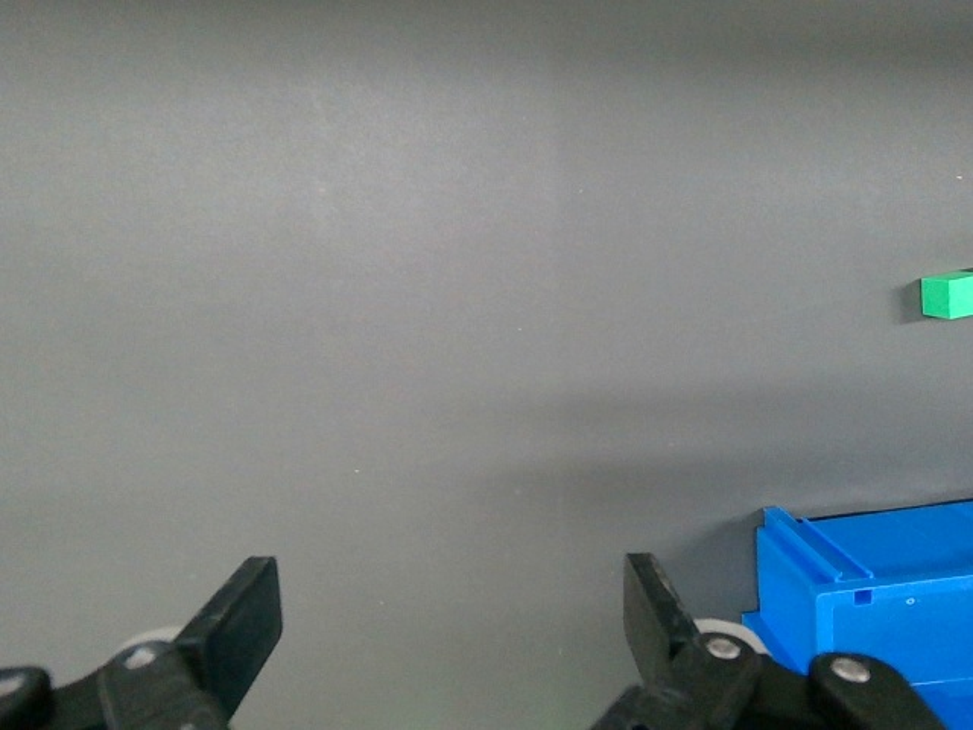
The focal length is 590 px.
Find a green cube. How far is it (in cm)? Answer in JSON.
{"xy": [944, 294], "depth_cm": 52.0}
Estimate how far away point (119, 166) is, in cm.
51.7
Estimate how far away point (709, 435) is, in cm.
56.9
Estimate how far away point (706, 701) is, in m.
0.09
